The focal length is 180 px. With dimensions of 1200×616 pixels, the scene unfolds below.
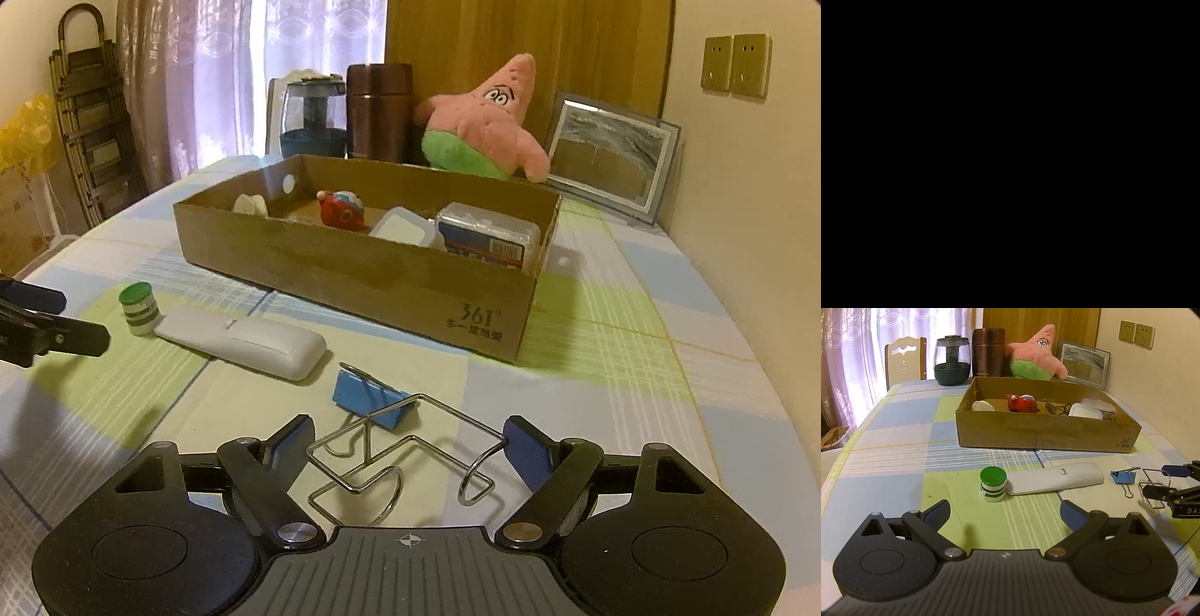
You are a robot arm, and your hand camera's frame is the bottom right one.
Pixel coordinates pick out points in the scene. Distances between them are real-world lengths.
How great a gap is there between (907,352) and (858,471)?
3.595ft

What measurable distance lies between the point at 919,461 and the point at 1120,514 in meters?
0.300

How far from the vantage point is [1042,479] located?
22.6 cm

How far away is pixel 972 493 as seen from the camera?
0.215 meters

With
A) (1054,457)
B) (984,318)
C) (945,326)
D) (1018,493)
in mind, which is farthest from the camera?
(945,326)

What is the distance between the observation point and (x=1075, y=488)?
0.751ft

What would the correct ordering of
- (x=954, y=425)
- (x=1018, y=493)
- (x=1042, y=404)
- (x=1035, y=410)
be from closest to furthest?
(x=1018, y=493) < (x=954, y=425) < (x=1035, y=410) < (x=1042, y=404)

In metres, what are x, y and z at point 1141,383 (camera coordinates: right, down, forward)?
(0.473, -0.262, 0.438)

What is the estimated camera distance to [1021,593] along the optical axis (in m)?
0.041

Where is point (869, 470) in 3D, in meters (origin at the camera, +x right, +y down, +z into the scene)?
(-0.216, 0.019, 0.221)

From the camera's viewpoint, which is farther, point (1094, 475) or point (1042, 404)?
point (1042, 404)

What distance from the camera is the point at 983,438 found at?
272mm

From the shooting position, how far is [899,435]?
295 mm

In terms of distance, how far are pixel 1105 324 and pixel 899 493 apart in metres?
0.892

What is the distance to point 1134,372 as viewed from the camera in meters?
0.452

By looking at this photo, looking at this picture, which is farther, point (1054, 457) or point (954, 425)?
point (954, 425)

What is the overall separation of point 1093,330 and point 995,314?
0.434 meters

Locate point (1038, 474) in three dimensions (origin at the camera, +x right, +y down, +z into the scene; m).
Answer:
(0.044, 0.021, 0.232)

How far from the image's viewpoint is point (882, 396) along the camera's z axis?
3.871 feet

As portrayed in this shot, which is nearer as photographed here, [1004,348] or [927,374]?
[1004,348]

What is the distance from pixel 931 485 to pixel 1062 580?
20.7 centimetres

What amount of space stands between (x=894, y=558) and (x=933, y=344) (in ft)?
4.966

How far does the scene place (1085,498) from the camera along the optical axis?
0.215 meters
